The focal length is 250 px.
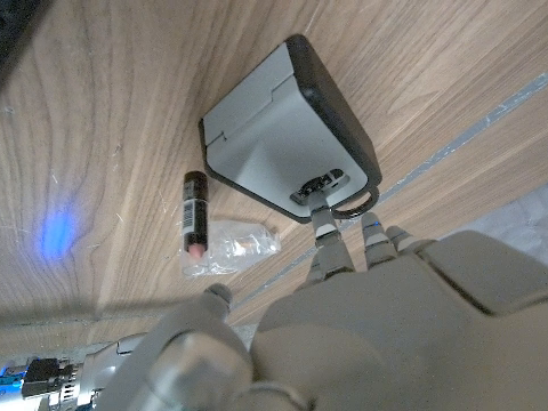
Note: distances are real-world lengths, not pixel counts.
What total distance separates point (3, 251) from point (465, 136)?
45.5 cm

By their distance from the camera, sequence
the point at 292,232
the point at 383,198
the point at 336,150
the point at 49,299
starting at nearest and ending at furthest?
the point at 336,150 < the point at 383,198 < the point at 292,232 < the point at 49,299

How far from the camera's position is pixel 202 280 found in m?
0.430

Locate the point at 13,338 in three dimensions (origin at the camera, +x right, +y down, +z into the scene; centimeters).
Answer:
(-45.4, 21.6, 50.2)

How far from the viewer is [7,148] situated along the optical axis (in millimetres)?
180

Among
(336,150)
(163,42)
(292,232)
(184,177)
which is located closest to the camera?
(163,42)

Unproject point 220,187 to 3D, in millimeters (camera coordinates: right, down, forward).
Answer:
(-47, -15, 241)

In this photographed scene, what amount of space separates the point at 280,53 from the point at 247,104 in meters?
0.031

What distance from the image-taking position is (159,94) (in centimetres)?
16.1

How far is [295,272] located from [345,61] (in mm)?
388

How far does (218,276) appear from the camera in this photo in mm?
430

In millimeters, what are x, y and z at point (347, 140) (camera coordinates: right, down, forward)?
(47, -37, 156)

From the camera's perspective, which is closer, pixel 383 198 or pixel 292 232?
pixel 383 198

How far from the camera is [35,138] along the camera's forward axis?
17.7cm

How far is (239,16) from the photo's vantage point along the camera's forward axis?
0.433 feet

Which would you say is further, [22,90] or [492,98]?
[492,98]

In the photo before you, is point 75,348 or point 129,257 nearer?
point 129,257

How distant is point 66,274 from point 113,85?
0.273m

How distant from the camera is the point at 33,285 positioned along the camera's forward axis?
0.343 metres

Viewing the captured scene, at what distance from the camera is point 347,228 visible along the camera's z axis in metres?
0.364

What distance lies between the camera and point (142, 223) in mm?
269

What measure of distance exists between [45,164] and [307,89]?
186 millimetres

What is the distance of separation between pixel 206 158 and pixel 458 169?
0.282 metres
